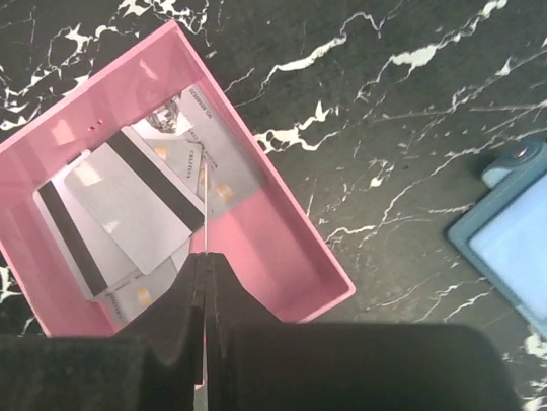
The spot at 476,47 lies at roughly 29.5 centimetres from the camera.
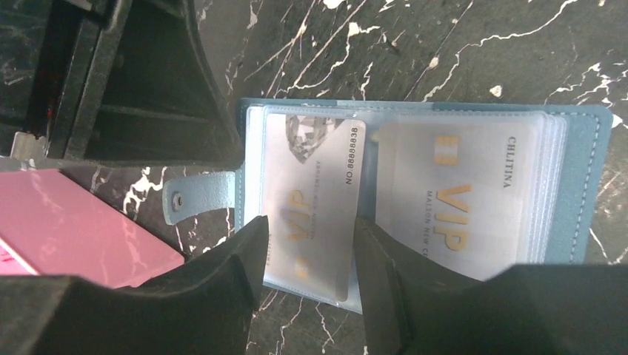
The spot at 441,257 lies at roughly 12.8 centimetres from the camera.
